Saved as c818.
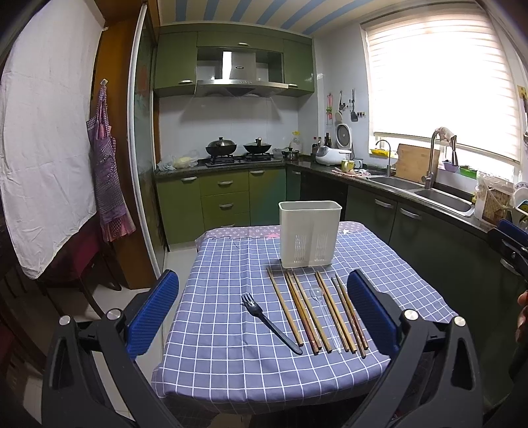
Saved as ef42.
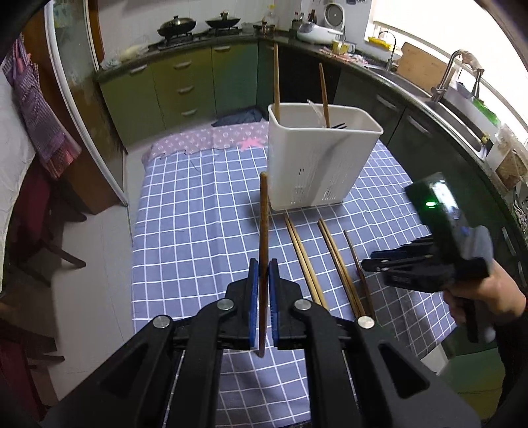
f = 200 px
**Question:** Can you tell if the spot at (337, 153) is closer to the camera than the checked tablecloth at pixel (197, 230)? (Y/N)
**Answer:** Y

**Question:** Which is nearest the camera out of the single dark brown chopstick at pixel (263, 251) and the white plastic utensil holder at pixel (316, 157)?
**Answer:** single dark brown chopstick

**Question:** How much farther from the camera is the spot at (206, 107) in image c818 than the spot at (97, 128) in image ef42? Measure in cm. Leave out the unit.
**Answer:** 115.8

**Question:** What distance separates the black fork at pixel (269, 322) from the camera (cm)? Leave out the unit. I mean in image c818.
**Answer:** 33.7

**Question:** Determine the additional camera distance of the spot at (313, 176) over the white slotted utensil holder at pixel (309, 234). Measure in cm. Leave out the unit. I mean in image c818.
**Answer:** 114.2

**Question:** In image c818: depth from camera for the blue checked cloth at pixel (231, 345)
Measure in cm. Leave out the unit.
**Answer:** 28.8

